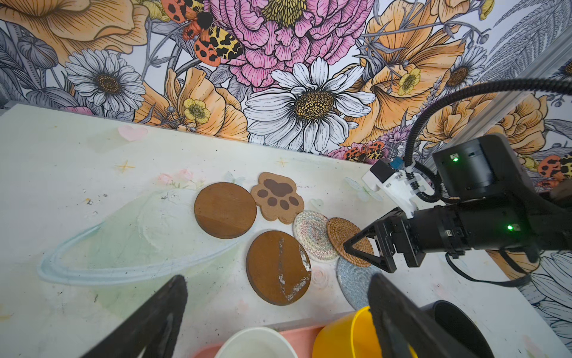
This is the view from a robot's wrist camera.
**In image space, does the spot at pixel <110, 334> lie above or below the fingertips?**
below

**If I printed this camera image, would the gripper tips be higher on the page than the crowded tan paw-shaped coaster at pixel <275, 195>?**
no

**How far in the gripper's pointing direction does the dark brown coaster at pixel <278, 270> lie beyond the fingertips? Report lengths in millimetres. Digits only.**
159

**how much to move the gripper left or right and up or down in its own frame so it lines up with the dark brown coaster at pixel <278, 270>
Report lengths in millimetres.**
right 3 / down 185

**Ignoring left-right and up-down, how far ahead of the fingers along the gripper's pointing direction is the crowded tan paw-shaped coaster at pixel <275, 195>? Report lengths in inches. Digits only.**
12.0

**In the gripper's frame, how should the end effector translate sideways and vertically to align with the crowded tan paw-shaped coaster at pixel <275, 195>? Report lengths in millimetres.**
left 3 / down 147

